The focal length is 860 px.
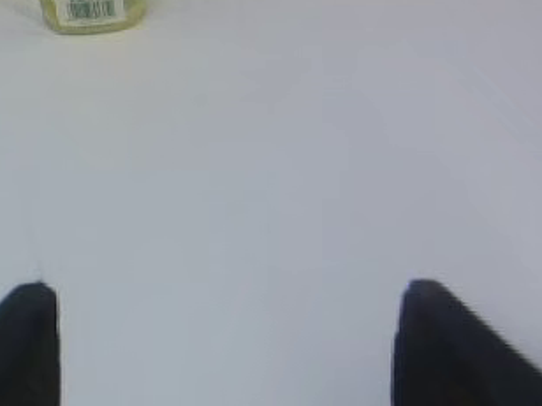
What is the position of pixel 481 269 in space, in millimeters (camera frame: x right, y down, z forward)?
(94, 29, 405)

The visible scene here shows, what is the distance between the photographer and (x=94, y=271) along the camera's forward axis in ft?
1.301

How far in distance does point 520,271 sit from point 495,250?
1.4cm

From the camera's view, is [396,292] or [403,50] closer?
[396,292]

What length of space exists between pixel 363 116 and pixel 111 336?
172 millimetres

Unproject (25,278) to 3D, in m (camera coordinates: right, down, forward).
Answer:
(-0.112, 0.034, 0.393)

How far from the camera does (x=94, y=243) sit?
0.405 meters

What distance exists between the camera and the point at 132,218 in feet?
1.353

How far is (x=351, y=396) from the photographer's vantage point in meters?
0.370

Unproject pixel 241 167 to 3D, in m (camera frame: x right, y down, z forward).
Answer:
(-0.014, -0.017, 0.431)

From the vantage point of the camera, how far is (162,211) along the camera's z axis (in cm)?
41.6

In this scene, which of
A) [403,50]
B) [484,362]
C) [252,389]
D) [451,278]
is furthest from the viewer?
[403,50]

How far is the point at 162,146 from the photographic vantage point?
437 millimetres

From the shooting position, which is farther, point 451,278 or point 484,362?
point 451,278

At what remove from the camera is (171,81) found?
46.2 cm

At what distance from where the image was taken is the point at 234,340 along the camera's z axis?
1.249 ft

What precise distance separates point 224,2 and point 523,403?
0.433 meters

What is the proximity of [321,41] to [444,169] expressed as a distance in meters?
0.104

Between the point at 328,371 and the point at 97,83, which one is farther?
the point at 97,83

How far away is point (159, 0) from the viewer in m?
0.498

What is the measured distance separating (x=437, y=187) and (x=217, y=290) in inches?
4.73

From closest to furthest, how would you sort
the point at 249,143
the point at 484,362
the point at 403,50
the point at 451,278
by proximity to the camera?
the point at 484,362 < the point at 451,278 < the point at 249,143 < the point at 403,50
